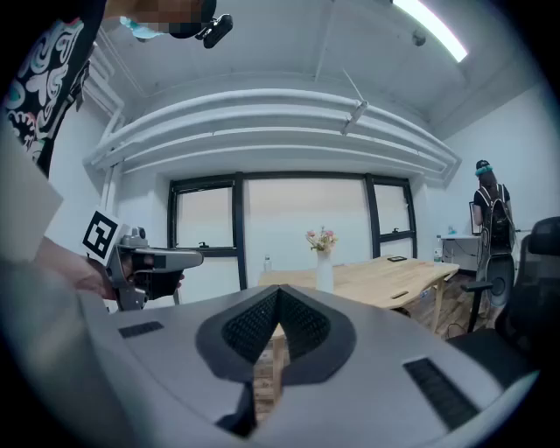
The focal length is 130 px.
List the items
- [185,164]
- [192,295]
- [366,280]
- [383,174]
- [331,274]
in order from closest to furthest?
[331,274]
[366,280]
[185,164]
[192,295]
[383,174]

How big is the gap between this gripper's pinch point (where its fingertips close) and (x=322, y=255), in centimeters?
60.5

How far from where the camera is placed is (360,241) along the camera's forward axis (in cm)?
159.0

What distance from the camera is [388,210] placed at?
1.66m

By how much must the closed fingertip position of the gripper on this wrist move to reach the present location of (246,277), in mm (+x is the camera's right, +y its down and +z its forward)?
(-371, 582, 1277)

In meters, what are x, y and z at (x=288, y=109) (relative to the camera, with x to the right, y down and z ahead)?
(0.068, -0.930, 0.912)

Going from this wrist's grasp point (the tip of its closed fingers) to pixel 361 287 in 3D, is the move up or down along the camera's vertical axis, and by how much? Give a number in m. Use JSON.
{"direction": "down", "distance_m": 0.332}

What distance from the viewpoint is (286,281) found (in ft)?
2.91

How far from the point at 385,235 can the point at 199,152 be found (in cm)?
257.2

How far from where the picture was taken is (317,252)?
676mm

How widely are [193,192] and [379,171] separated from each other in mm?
2486

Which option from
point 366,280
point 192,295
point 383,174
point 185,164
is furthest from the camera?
point 383,174

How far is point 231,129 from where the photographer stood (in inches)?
41.98

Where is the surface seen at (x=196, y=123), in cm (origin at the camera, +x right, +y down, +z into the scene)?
(-71.4, -82.9, 86.2)

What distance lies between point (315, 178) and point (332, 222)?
60.0 cm

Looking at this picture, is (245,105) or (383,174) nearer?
(245,105)

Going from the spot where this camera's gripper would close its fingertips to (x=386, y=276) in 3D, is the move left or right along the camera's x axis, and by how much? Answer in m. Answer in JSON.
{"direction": "right", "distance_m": 0.718}

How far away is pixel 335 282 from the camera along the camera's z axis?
0.79 metres

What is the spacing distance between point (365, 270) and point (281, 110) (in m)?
1.47

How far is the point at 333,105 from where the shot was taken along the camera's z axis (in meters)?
0.79

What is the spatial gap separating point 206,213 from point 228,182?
453 mm

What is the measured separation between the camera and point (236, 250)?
1.39m

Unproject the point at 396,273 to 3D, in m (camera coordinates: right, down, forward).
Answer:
(0.817, 0.368, 0.712)

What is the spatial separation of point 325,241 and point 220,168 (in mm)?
1327

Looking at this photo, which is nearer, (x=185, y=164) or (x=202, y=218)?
(x=185, y=164)

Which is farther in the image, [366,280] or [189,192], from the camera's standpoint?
[189,192]

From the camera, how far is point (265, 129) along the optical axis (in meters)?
1.11
